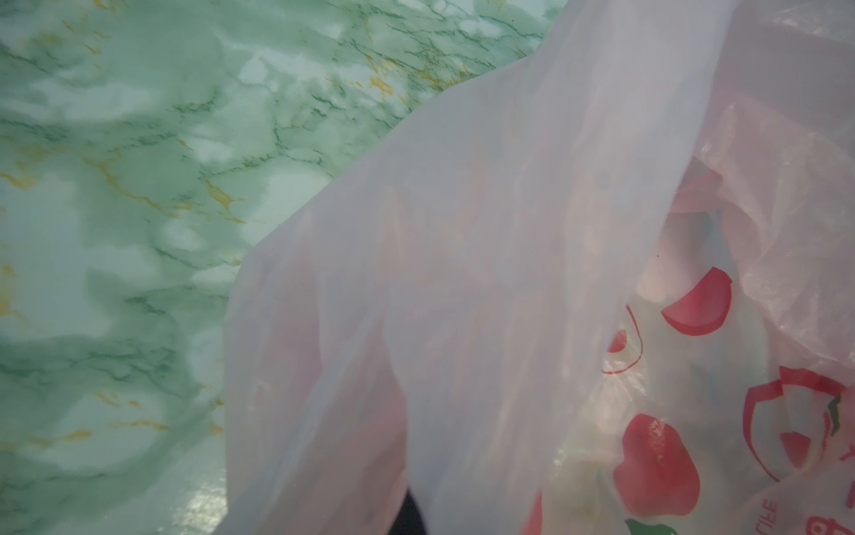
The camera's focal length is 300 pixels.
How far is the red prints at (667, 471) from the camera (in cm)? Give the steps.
True size ≈ 4.9 cm
Edge pixels: (623, 460), (699, 480)
Size in the image = √((699 − 623)² + (480 − 460)²) = 79 px
Distance = focal length × true size ÷ size in the image = 300 × 4.9 ÷ 79 = 18.6 cm
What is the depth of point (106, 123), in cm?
12.2
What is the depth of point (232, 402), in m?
0.12
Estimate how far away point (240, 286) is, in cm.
12.5
